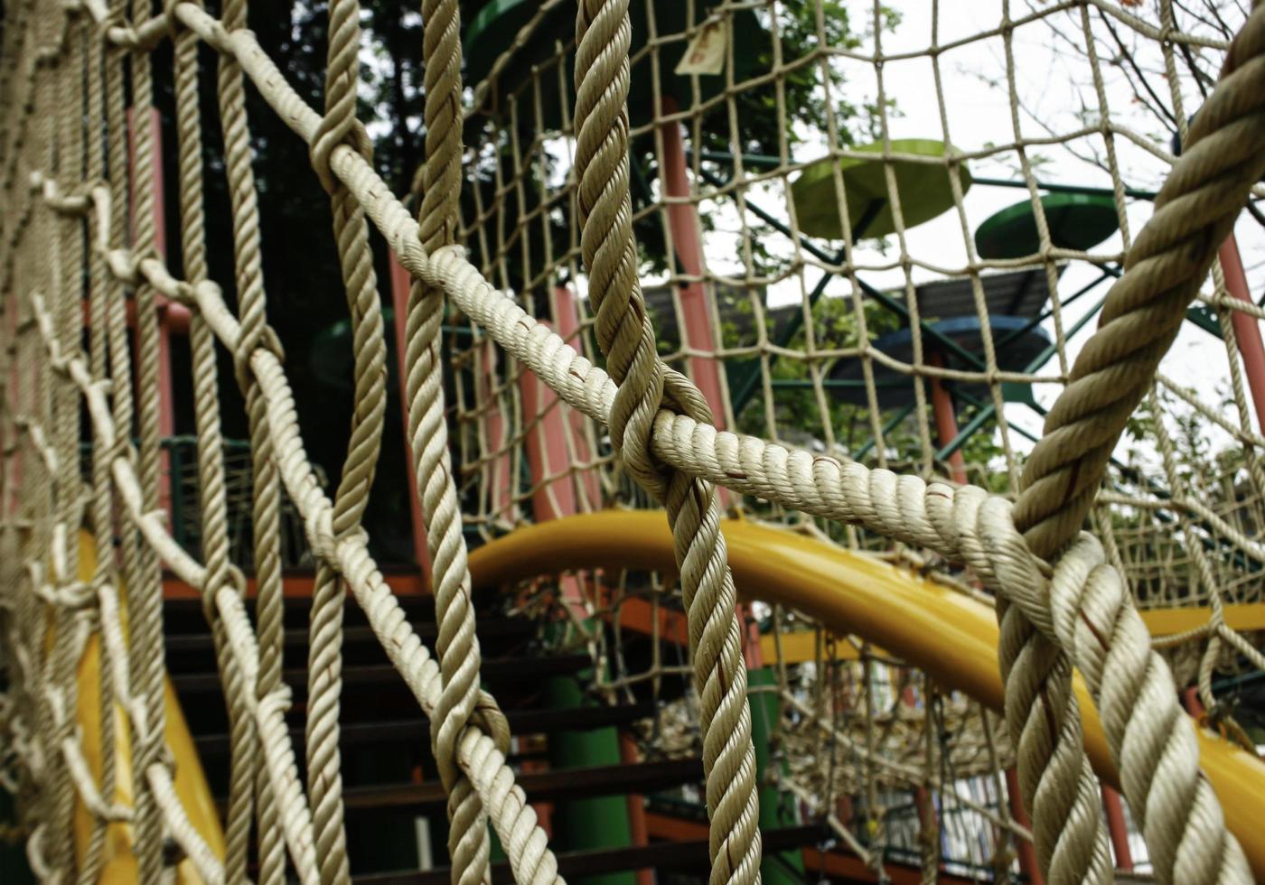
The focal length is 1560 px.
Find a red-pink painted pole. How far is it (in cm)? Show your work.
Location: (158, 301)
Opposite edges: (151, 107), (170, 517)
Size in the image = sqrt((170 - 151)^2 + (517 - 107)^2) = 410 px
Actual size ≈ 130.0 cm
Depth = focal length * actual size / size in the image = 1560 * 130.0 / 410 = 494.6 cm
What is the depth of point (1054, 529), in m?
1.677
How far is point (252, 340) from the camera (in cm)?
224.1
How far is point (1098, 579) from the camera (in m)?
1.670
